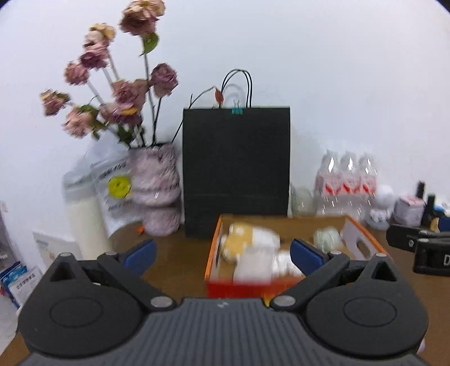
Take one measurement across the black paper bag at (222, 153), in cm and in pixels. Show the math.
Real size: about 24.9 cm
Edge pixels: (181, 154), (290, 153)
Size in the image = sqrt((290 - 181)^2 + (154 - 153)^2) = 109 px
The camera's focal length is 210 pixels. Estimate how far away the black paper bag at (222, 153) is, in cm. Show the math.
Distance = focal length * real size / size in the image = 210 * 24.9 / 109 = 48.0 cm
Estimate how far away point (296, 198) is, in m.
0.577
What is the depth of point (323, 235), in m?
0.433
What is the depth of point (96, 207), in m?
0.293
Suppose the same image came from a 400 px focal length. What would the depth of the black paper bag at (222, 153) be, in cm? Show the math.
Distance = focal length * real size / size in the image = 400 * 24.9 / 109 = 91.4 cm
